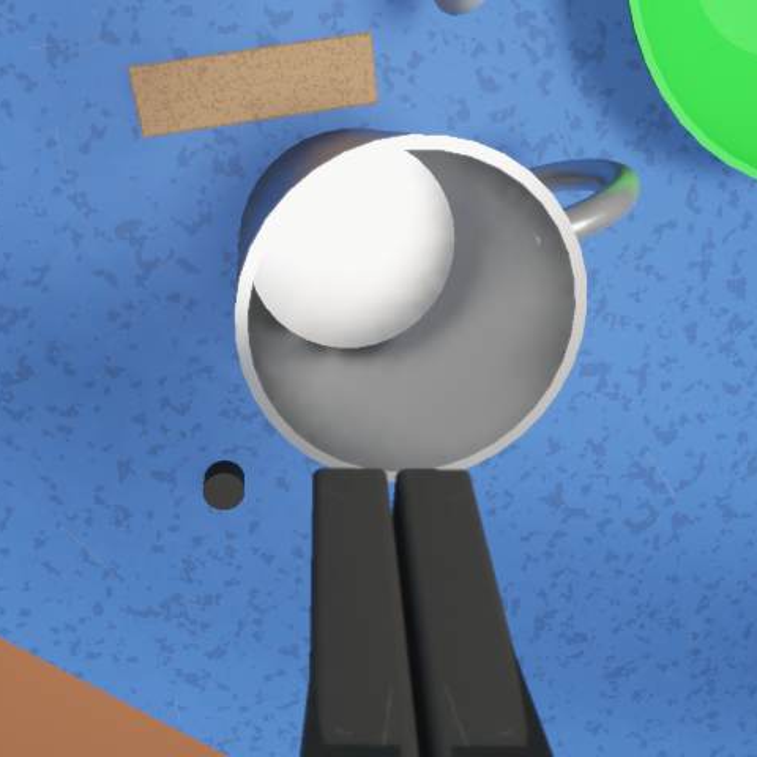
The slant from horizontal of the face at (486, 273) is 90 degrees.
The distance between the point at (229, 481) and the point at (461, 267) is 0.129 metres.
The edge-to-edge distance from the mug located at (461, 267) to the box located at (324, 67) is 0.007 metres.
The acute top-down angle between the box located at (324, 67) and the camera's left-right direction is 6 degrees.
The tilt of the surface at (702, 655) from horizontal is 0 degrees.
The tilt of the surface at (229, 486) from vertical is 89 degrees.
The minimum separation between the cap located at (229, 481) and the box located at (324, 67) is 0.135 metres.
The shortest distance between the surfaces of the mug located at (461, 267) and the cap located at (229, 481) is 0.062 metres.
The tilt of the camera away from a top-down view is 23 degrees.
